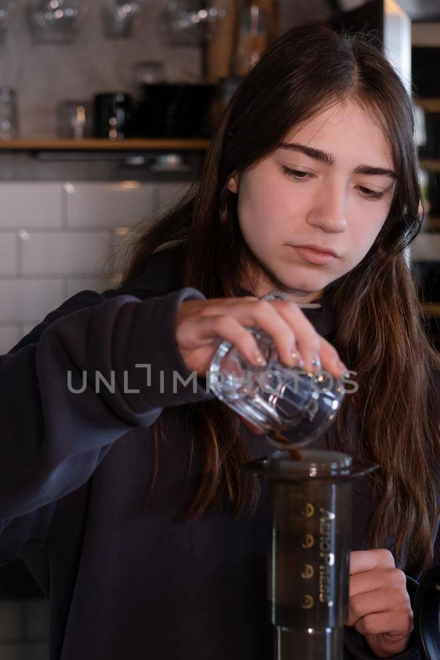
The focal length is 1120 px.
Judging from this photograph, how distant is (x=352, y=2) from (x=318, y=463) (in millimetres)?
2101

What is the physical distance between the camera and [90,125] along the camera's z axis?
8.93 ft

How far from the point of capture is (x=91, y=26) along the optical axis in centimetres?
275

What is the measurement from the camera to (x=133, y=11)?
8.59 ft

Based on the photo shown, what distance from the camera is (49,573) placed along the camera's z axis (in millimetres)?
1281

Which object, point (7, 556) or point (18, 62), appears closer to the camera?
point (7, 556)

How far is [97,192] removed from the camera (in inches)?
108

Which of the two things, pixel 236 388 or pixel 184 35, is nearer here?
pixel 236 388

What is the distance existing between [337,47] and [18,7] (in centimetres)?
166

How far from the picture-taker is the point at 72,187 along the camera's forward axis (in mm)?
2741

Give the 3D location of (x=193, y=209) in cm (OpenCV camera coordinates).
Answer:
(-3, -15, 136)

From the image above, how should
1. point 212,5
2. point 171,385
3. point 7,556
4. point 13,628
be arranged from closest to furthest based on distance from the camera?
point 171,385, point 7,556, point 13,628, point 212,5

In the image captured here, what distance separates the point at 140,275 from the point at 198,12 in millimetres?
1455

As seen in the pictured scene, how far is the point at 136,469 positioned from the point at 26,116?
5.63ft

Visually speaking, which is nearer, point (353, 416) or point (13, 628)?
point (353, 416)

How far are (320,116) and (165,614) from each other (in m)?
0.55

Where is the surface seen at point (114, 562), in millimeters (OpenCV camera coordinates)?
(-113, 249, 1187)

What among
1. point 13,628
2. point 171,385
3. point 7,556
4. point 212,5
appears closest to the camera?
point 171,385

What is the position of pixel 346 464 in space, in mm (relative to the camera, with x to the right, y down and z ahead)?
(94, 100, 830)

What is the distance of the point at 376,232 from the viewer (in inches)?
47.8

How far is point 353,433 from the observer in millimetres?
1295

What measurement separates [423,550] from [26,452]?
55 cm

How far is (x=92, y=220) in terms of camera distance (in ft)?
9.03
